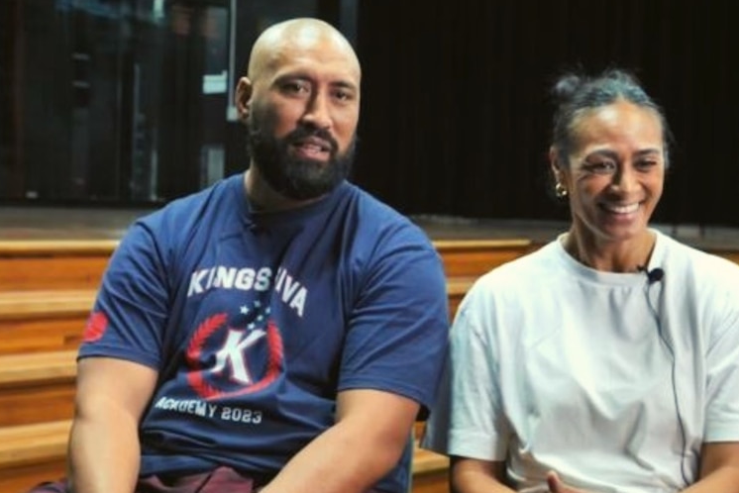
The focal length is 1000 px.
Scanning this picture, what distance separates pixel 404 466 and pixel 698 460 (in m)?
0.40

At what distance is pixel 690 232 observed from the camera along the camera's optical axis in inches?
221

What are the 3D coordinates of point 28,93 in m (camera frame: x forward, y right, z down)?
(5.79, -1.96, -0.88)

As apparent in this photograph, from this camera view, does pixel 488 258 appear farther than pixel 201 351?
Yes

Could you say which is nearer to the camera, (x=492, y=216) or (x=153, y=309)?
(x=153, y=309)

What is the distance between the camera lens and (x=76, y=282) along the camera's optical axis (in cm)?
263

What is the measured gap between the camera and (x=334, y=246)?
55.4 inches

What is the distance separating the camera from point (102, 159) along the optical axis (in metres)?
6.06

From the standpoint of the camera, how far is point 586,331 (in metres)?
1.33

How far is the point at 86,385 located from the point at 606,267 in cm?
72

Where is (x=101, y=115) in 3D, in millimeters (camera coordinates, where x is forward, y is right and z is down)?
(6052, -1610, -789)

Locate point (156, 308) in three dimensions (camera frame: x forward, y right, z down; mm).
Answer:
(1409, -299, 87)

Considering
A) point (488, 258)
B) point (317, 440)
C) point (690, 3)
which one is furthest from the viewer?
point (690, 3)

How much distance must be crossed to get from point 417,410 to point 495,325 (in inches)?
6.2

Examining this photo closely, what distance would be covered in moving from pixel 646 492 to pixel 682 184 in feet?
15.6

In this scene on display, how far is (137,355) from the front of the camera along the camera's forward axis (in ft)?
4.54

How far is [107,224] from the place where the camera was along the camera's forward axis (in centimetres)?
404

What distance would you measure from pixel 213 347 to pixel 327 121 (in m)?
0.35

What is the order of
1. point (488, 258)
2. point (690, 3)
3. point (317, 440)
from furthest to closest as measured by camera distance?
point (690, 3)
point (488, 258)
point (317, 440)

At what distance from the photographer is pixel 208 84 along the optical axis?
6.25 meters

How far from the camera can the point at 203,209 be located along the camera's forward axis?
149 centimetres

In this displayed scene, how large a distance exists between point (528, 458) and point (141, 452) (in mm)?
526

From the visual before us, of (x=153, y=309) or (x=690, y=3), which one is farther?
(x=690, y=3)
